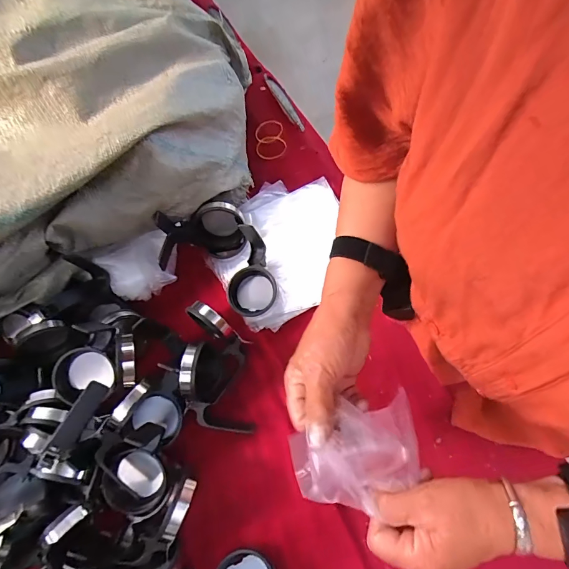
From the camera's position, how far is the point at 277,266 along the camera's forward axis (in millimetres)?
542

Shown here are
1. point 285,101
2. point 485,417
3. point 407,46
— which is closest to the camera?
point 407,46

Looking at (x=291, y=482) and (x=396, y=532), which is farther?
(x=291, y=482)

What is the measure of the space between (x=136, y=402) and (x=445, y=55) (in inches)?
17.81

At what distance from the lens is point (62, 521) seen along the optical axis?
16.44 inches

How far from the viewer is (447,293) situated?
249 mm

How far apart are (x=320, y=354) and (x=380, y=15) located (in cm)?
24.7

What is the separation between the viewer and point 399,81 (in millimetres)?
240

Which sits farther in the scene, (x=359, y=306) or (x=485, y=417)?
(x=485, y=417)

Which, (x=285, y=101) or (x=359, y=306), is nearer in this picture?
(x=359, y=306)

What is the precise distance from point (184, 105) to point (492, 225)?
0.42 meters

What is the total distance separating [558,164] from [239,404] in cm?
42.7

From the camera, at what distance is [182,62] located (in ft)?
1.64

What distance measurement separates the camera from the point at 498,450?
1.380 ft

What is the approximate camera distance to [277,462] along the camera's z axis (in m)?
0.46

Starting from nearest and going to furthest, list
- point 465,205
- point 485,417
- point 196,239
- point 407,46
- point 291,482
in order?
point 465,205
point 407,46
point 485,417
point 291,482
point 196,239

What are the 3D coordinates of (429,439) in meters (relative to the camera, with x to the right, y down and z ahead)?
(0.181, 0.192, 0.438)

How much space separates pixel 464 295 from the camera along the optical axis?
0.23m

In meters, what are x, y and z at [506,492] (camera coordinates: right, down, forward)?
(0.160, 0.149, 0.249)

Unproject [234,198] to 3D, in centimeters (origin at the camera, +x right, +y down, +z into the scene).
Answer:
(-7.8, -13.9, 58.7)

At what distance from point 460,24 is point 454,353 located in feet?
0.76

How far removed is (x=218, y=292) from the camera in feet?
1.81

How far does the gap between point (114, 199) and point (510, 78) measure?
1.542 ft
